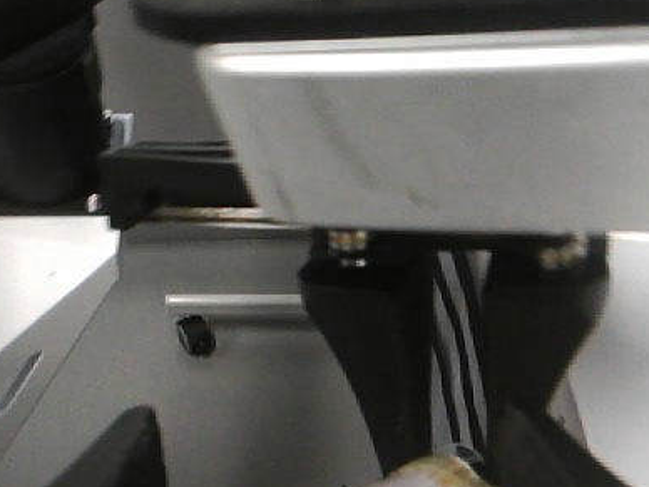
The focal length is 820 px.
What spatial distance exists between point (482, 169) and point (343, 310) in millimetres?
84

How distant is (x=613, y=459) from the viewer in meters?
0.25

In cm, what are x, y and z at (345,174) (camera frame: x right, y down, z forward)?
(0.3, -0.8, 9.9)

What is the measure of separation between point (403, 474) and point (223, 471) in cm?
108.4

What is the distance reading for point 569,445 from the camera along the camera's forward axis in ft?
0.32

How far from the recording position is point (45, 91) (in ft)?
1.30

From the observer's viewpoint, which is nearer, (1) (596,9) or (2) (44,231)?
(1) (596,9)

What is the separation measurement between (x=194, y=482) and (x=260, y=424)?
0.415ft

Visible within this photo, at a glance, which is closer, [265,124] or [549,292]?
[265,124]

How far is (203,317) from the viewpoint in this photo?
1318mm

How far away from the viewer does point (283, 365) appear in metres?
1.29

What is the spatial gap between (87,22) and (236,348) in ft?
3.08

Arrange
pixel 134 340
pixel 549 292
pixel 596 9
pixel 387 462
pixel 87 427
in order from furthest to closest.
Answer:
1. pixel 134 340
2. pixel 87 427
3. pixel 387 462
4. pixel 549 292
5. pixel 596 9

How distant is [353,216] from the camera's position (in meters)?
0.10

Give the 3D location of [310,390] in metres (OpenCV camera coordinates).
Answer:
(-0.022, 0.226, 1.260)

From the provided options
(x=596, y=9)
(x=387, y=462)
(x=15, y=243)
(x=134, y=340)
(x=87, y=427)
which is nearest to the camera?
(x=596, y=9)

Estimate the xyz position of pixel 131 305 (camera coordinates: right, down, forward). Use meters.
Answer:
(-0.319, 0.102, 1.358)

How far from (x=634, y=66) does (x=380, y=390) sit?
0.373 ft

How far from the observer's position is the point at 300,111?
0.09 metres

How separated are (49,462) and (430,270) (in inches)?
44.22

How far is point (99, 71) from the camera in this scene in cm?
43.8

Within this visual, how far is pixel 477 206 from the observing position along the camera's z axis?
9.9 cm

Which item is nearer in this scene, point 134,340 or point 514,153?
point 514,153
